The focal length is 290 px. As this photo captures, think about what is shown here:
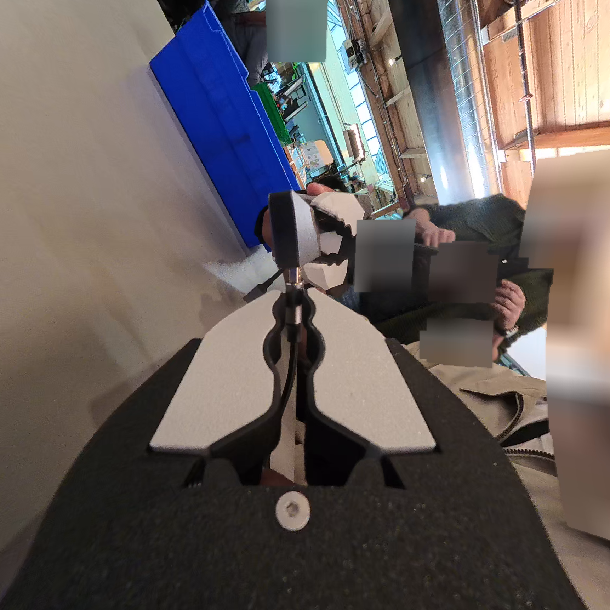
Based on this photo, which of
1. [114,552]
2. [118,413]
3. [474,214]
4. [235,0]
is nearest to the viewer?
[114,552]

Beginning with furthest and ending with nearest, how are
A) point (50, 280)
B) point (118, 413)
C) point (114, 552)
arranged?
point (50, 280), point (118, 413), point (114, 552)

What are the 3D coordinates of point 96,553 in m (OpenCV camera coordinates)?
(-0.032, 0.039, 0.042)

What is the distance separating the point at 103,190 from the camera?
0.197m

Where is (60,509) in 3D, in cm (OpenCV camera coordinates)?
(-4.5, 3.8, 5.0)

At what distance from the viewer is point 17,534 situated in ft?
0.294

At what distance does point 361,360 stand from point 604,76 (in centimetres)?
411.3

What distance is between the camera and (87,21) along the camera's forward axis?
272 mm

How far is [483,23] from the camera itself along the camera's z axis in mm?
3174

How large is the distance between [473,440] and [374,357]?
0.032 meters

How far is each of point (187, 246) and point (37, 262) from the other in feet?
0.477

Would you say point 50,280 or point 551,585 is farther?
point 50,280

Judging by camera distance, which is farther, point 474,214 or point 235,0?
point 235,0

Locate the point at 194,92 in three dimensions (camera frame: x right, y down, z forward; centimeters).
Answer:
(-14.4, -27.5, 37.6)

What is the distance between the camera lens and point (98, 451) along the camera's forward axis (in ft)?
0.195

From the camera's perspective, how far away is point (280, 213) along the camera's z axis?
129mm

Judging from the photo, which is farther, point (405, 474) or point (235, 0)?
point (235, 0)

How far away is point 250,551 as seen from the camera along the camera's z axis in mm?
43

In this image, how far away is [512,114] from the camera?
11.612 ft

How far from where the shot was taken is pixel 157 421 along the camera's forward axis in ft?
0.217

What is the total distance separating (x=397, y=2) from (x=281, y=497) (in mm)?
4869

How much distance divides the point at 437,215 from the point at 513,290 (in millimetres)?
339

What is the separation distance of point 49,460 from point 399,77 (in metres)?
6.649
